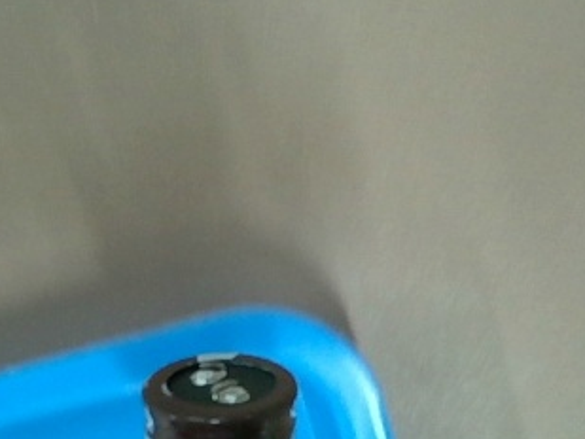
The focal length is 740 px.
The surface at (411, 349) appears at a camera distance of 23.3 centimeters.
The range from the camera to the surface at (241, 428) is 12.6 centimeters.
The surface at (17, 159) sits 22.3 centimeters from the camera.
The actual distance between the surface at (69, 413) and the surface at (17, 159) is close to 8.3 centimeters.
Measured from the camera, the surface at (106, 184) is 22.5 centimeters away.
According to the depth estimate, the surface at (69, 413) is 23.3 centimeters from the camera.
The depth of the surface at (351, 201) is 22.6 centimeters.
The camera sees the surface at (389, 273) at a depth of 22.9 centimeters.
